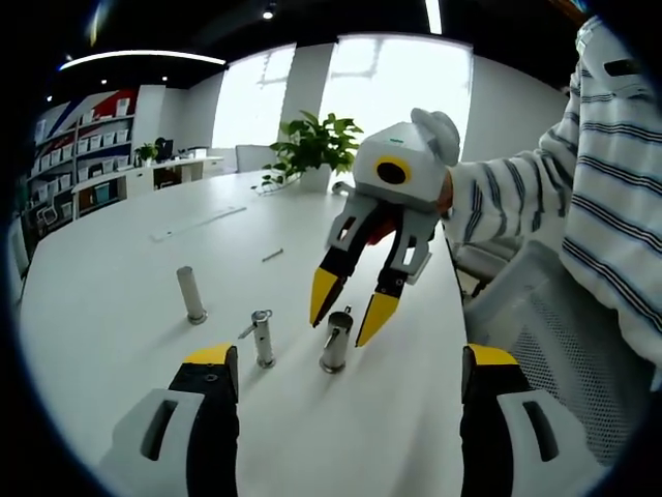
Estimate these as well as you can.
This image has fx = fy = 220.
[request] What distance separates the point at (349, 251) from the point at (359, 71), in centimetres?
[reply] About 287.6 centimetres
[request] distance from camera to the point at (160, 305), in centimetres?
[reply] About 20.2 centimetres
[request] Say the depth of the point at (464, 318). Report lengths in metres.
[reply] About 0.303 metres
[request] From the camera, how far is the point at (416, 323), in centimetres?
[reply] About 27.1 centimetres
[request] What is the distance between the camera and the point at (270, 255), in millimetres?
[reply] About 365 millimetres
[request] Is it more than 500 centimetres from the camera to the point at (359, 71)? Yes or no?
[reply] No
